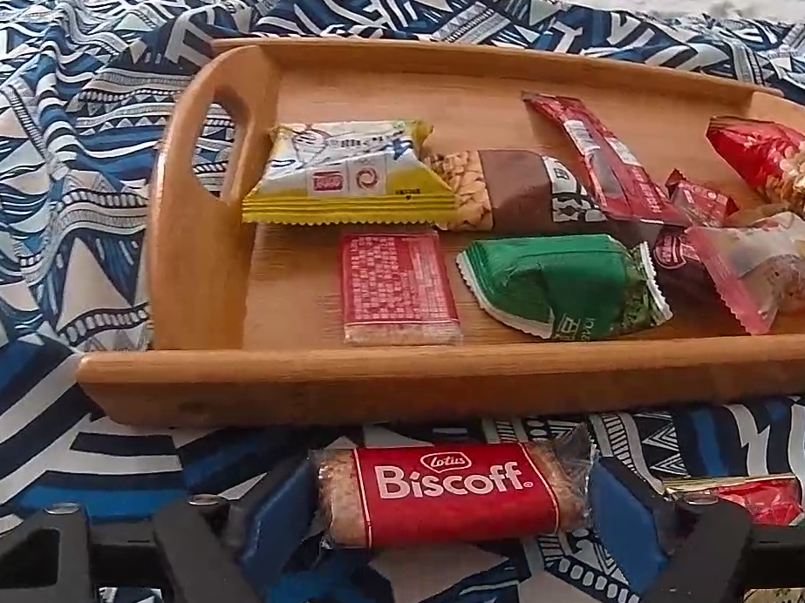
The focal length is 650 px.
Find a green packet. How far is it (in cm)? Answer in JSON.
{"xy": [569, 287], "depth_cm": 19.5}
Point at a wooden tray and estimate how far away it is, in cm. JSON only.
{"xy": [244, 299], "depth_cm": 20.3}
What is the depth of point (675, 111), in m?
0.366
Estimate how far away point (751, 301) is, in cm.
21.0
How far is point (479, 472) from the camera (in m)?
0.144
